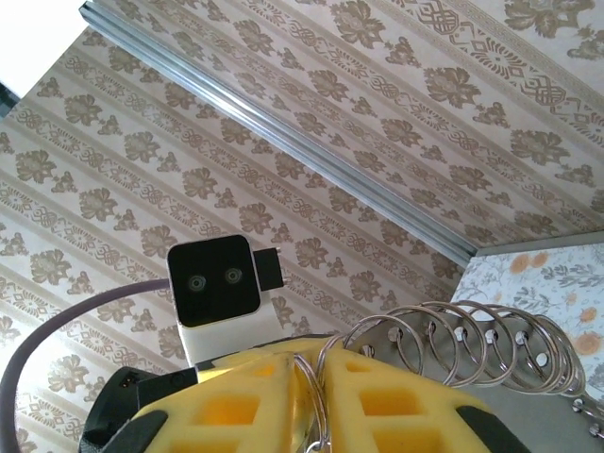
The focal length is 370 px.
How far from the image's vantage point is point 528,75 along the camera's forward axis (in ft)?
1.242

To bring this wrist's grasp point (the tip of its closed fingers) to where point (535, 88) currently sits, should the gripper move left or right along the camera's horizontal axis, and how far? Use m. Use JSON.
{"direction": "right", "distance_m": 0.244}

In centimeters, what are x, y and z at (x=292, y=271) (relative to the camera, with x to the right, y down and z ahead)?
(-2.6, 9.3, 76.0)

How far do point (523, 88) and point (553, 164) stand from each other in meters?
0.132

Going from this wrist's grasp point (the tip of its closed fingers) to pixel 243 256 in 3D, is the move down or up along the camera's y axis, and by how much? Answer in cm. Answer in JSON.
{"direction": "up", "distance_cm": 2.0}

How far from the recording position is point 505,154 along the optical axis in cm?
50.3

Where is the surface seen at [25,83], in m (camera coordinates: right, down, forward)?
(-1.396, -0.714, 1.824)

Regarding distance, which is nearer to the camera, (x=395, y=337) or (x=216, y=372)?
(x=216, y=372)

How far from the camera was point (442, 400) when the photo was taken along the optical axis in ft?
0.213

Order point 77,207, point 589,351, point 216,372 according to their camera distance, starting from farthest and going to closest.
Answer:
point 77,207 → point 589,351 → point 216,372

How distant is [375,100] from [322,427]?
52.6 centimetres

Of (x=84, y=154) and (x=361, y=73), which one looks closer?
(x=361, y=73)

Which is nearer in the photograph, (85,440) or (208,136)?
(85,440)

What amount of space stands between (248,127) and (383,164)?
0.296m

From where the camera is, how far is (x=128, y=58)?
2.493 ft

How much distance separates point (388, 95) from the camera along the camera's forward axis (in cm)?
52.5

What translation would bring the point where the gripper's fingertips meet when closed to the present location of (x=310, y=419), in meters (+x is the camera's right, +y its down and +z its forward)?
(0.000, 0.013, -0.002)

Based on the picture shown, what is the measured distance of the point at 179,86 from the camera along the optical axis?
30.39 inches

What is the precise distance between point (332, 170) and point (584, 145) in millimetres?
451

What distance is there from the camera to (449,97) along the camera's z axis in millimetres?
466

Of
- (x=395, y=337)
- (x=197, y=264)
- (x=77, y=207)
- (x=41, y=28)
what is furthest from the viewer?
(x=41, y=28)

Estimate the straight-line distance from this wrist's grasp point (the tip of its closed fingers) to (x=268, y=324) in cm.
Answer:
10.0

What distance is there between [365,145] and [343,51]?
0.215 meters

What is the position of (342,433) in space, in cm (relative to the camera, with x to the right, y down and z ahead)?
(0.6, 3.5, 6.1)

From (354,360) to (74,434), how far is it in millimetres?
782

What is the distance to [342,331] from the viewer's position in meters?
0.760

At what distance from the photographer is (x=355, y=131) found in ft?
2.157
